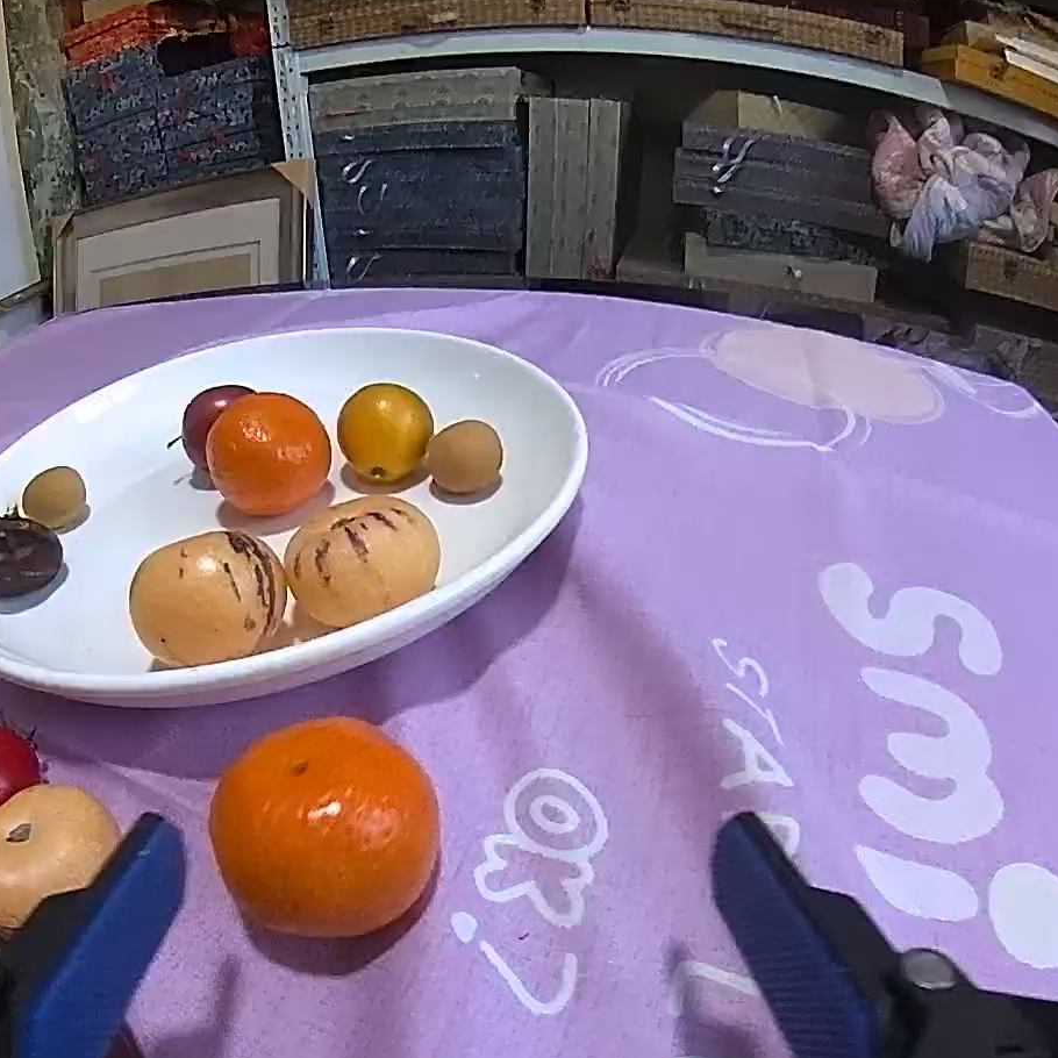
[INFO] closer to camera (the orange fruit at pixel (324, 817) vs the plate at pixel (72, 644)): The orange fruit
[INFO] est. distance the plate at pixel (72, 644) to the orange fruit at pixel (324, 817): 0.139 m
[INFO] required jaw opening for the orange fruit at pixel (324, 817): 0.046 m
